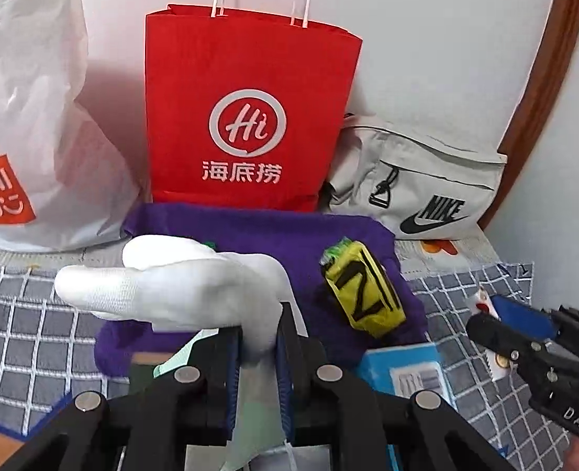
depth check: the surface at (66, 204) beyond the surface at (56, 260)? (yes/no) no
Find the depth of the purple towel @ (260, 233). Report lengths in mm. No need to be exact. 430 mm
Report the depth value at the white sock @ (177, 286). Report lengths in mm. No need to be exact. 91 mm
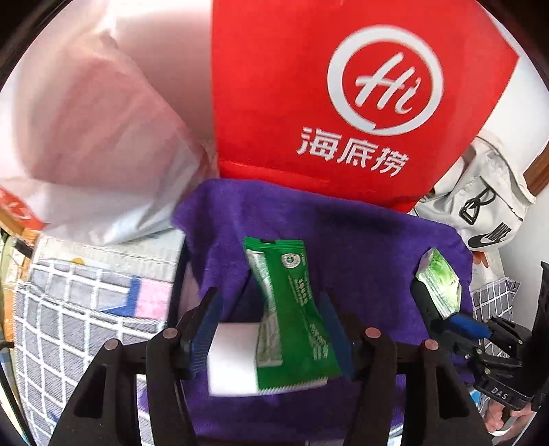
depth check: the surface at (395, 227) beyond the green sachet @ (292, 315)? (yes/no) yes
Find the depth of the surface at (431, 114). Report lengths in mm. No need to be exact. 100 mm
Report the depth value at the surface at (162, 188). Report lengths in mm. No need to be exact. 156 mm
